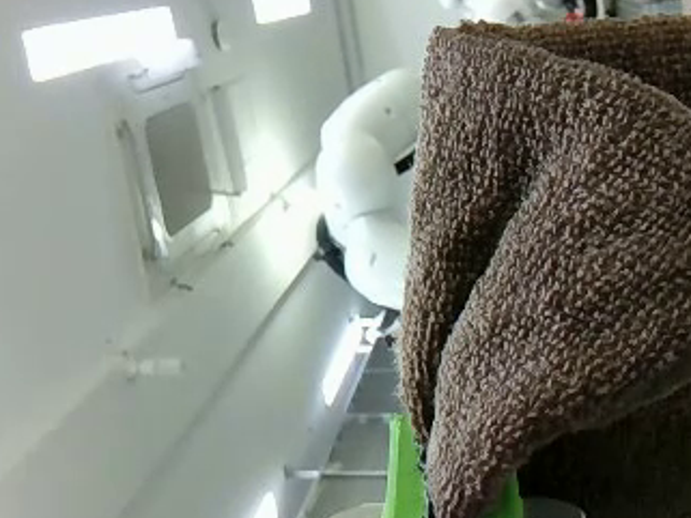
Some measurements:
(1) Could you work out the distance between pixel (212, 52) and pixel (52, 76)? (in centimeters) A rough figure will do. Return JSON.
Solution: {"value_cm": 131}
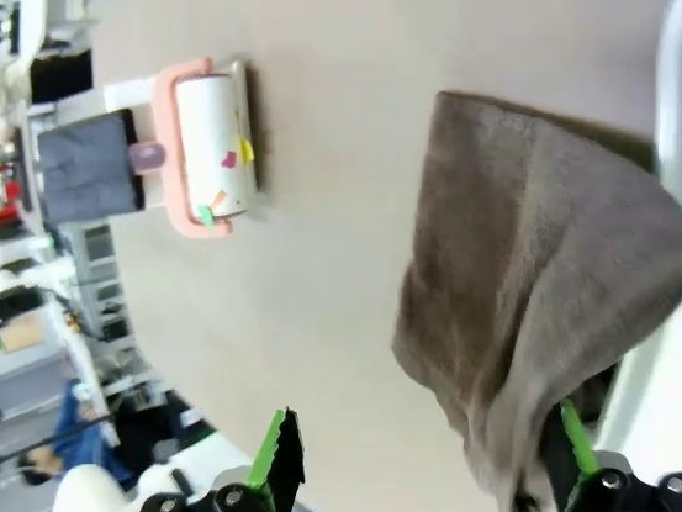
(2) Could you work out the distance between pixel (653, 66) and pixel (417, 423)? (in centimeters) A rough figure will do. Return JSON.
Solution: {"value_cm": 26}
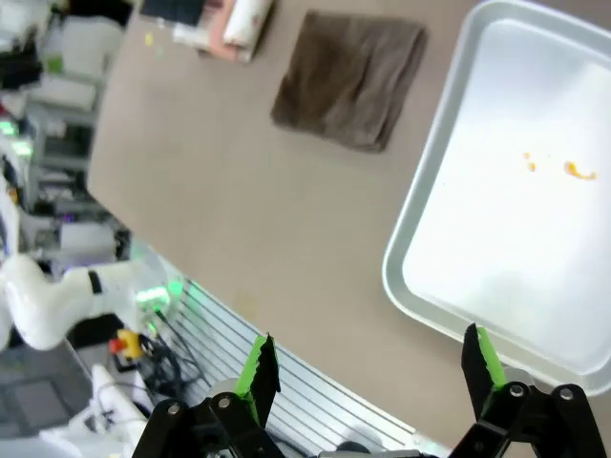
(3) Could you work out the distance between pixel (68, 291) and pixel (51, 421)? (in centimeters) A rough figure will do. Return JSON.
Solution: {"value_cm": 283}
